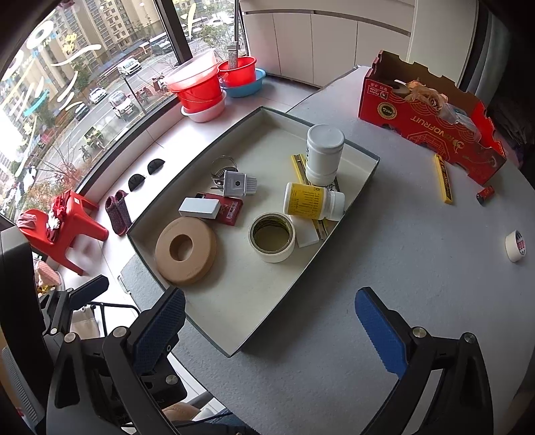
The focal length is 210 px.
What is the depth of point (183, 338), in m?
0.201
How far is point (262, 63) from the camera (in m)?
1.233
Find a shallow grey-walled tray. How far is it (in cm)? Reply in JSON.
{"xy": [240, 290], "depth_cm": 21.7}
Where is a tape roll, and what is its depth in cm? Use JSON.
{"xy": [179, 268], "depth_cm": 21.7}
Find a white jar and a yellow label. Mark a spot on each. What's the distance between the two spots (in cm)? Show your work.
White jar: pixel (326, 139), depth ≈ 18.5 cm
Yellow label: pixel (305, 203), depth ≈ 20.2 cm
Difference across the image ≈ 6.6 cm
Depth difference = 20.2 − 18.5 = 1.7 cm
Distance = √(difference across the image² + depth difference²) = √(6.6² + 1.7²) = 6.8 cm
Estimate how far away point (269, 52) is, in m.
1.099
